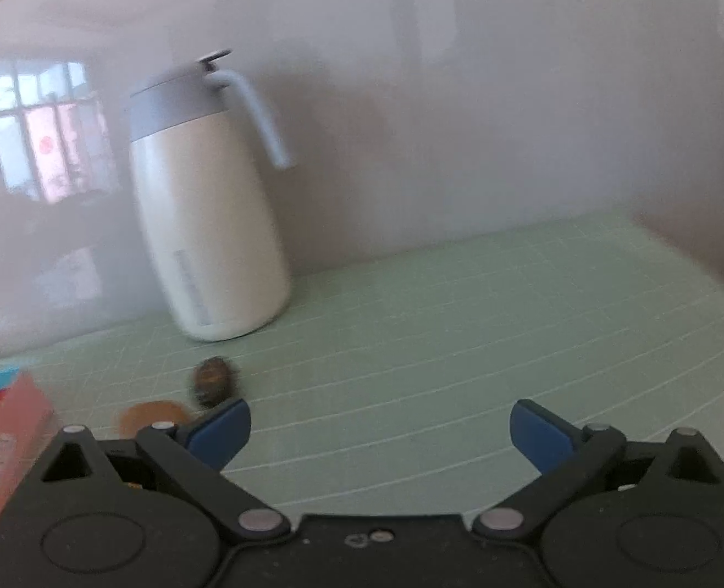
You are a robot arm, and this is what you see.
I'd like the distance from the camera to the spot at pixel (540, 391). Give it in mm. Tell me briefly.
Looks like 249 mm.
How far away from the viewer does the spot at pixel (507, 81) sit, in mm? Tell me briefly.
422 mm from the camera.
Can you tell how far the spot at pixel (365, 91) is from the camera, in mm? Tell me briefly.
About 418 mm from the camera.
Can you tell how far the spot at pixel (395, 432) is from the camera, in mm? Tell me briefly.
Looks like 248 mm.
